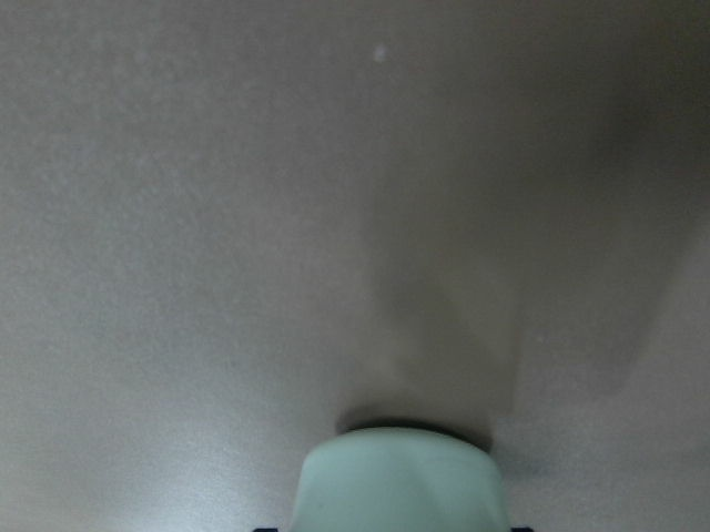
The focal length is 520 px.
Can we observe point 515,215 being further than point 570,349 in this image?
No

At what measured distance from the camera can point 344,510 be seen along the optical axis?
4.76 inches

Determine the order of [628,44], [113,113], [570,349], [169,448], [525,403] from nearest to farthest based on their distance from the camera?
[628,44] → [113,113] → [570,349] → [525,403] → [169,448]

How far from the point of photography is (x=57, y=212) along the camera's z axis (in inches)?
3.81

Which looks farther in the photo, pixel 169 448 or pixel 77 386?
pixel 169 448

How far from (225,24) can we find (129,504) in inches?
12.39

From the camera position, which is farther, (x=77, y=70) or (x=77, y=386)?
(x=77, y=386)

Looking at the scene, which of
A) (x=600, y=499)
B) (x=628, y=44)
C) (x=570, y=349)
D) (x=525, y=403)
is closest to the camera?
(x=628, y=44)

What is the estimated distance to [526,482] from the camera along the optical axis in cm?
16.1

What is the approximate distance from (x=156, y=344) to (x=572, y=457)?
11.5 centimetres

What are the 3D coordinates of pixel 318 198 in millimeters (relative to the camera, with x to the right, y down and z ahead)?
(-6, -11, 82)

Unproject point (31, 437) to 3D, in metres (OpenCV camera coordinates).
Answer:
(-0.140, 0.073, 0.222)

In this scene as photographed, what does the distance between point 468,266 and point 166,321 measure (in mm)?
73

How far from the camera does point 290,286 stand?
0.10 m

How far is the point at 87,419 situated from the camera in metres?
0.19

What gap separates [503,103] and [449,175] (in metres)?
0.01

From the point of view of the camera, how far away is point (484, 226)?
8.0 centimetres

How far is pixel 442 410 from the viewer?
132 millimetres

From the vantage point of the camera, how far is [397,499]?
0.12m

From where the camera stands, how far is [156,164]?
0.270ft

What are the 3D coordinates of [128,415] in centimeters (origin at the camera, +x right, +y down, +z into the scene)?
(-7.8, 5.0, 17.7)

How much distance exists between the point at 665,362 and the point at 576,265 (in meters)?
0.04
